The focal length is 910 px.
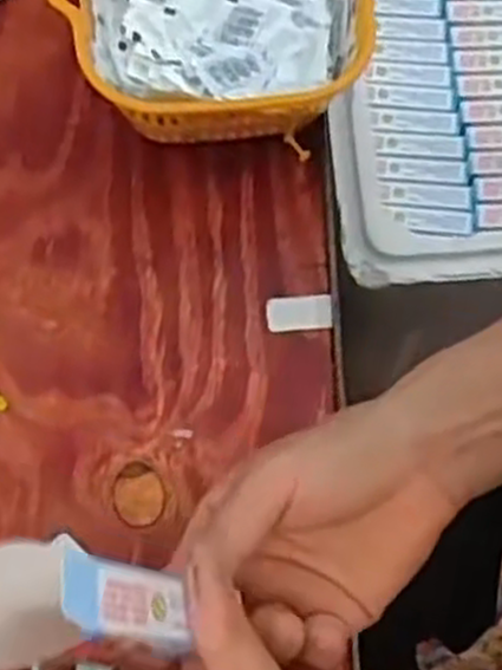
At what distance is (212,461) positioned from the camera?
1.382ft

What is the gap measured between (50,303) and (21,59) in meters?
0.14

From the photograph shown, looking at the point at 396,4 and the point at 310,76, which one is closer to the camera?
the point at 310,76

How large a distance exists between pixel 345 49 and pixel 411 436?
8.22 inches

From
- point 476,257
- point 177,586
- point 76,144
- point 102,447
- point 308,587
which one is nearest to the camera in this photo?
point 177,586

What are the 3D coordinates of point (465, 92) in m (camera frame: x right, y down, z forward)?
(0.170, -0.188, 0.764)

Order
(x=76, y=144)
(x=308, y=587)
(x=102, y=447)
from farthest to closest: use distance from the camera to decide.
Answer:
(x=76, y=144)
(x=102, y=447)
(x=308, y=587)

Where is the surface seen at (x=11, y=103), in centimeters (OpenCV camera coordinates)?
(-12.4, -11.8, 49.4)

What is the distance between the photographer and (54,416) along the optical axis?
16.87 inches

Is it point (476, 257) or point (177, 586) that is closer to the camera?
point (177, 586)

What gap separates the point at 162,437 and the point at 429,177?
0.40m

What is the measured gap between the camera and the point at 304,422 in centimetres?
43.2

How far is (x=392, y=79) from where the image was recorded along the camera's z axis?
766 mm

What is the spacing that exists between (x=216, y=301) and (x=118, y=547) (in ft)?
0.43

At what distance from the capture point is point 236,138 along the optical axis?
0.47 metres

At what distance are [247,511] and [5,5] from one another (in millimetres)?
332

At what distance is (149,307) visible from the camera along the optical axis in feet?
1.48

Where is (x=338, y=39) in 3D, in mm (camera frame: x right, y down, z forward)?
(42, -139, 466)

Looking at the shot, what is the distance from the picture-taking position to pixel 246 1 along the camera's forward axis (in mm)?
478

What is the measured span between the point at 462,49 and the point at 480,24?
30 mm

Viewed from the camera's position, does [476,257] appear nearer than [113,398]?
No

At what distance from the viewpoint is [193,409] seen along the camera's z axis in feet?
1.41

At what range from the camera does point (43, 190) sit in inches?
18.89
